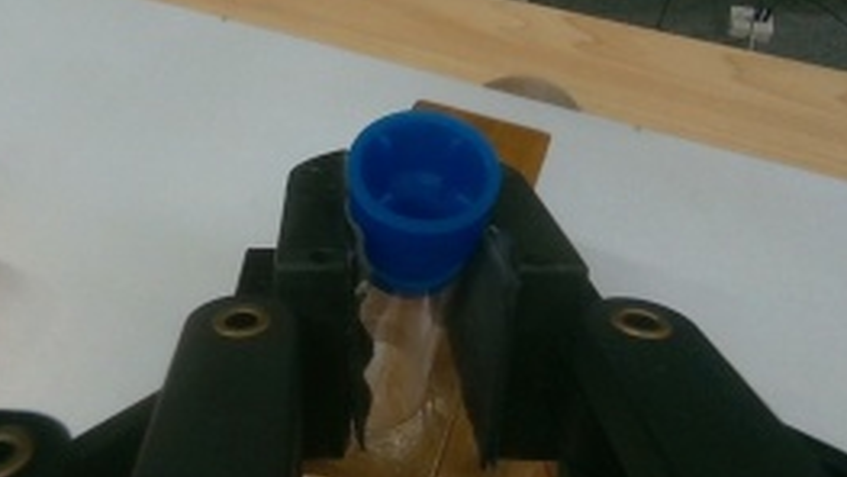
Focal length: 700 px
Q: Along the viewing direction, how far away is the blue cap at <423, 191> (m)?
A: 0.092 meters
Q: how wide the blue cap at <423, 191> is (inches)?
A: 0.7 inches
